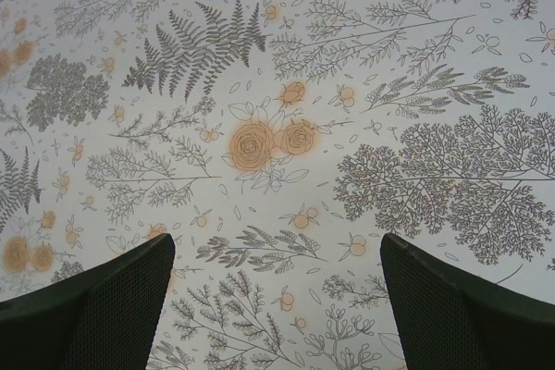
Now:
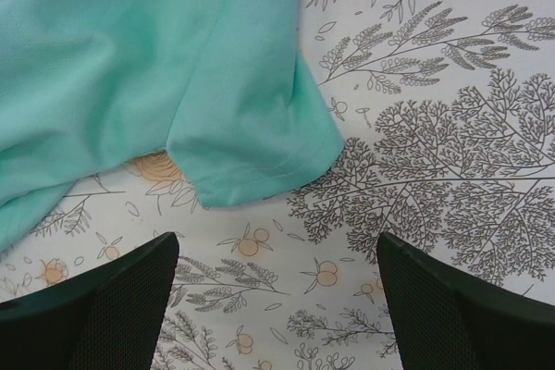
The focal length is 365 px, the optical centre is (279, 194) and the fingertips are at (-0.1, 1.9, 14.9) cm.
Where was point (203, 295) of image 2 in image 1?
[261, 258]
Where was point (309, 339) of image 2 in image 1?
[339, 300]
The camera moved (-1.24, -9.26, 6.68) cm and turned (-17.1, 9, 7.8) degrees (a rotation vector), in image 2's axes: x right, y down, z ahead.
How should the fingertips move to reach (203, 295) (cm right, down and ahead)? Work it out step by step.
Match in image 1: (261, 258)
Lens distortion: small
Corrected for the turn = (261, 258) rotated by (17.1, -9, -7.8) degrees = (204, 154)
Shift in y = 154 - 295 = -141 px
Pixels from centre = 154 - 194 = -40 px
Depth = (focal length × move down - pixels from centre × move ahead) / shift = (365 × (-9.26) - (-40) × 6.68) / (-141) = (-3379.9 - (-267.2)) / (-141) = -3112.7 / (-141) = 22.1 cm
Right of the camera = (x - centre x) × depth / focal length = (203 - 279) × 22.1 / 365 = -4.6 cm
Down from the camera = (y - centre y) × depth / focal length = (295 - 194) × 22.1 / 365 = 6.1 cm
Offset = (right, down, depth) - fingertips = (-4.6, 6.1, 22.1) - (-0.1, 1.9, 14.9) = (-4.5, 4.2, 7.2) cm
Between the fingers? no
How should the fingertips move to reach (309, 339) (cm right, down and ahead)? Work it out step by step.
Match in image 1: (339, 300)
Lens distortion: small
Corrected for the turn = (339, 300) rotated by (17.1, -9, -7.8) degrees = (286, 183)
Shift in y = 183 - 339 = -156 px
Pixels from centre = 183 - 194 = -11 px
Depth = (focal length × move down - pixels from centre × move ahead) / shift = (365 × (-9.26) - (-11) × 6.68) / (-156) = (-3379.9 - (-73.48)) / (-156) = -3306.42 / (-156) = 21.2 cm
Right of the camera = (x - centre x) × depth / focal length = (309 - 279) × 21.2 / 365 = 1.7 cm
Down from the camera = (y - centre y) × depth / focal length = (339 - 194) × 21.2 / 365 = 8.4 cm
Offset = (right, down, depth) - fingertips = (1.7, 8.4, 21.2) - (-0.1, 1.9, 14.9) = (1.8, 6.5, 6.3) cm
Between the fingers? no
